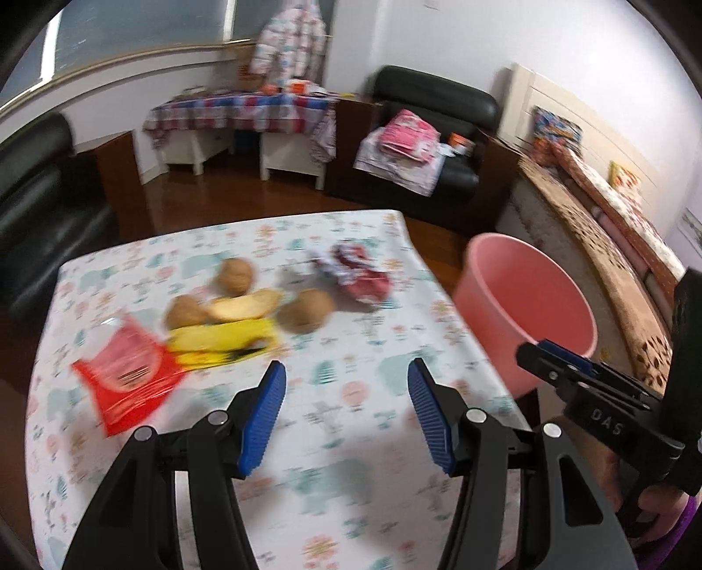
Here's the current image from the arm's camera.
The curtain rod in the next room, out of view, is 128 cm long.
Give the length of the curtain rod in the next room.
128 cm
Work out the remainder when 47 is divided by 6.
The remainder is 5
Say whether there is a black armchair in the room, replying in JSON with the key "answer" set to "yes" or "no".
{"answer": "yes"}
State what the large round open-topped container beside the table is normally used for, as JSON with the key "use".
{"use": "holding rubbish or other items"}
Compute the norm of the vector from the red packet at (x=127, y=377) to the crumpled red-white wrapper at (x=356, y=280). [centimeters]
approx. 22.5 centimeters
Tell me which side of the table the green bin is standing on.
The bin is pink, not green, and it stands to the right of the table.
